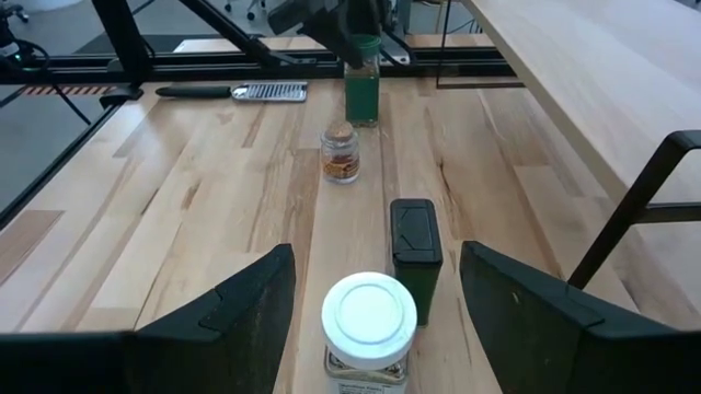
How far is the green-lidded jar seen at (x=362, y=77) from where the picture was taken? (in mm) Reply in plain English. The z-distance from the camera to the green-lidded jar seen at (x=362, y=77) is 427 mm.
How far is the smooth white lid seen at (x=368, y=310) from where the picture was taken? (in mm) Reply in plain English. The z-distance from the camera to the smooth white lid seen at (x=368, y=310) is 165 mm.
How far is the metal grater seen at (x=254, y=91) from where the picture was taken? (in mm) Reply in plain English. The z-distance from the camera to the metal grater seen at (x=254, y=91) is 549 mm.
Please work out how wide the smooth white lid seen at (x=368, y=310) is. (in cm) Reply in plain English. To fit around the smooth white lid seen at (x=368, y=310), the fingers should spread 4.3 cm.
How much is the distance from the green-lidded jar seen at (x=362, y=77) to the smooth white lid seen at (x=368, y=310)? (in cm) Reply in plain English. distance from the green-lidded jar seen at (x=362, y=77) to the smooth white lid seen at (x=368, y=310) is roughly 32.7 cm
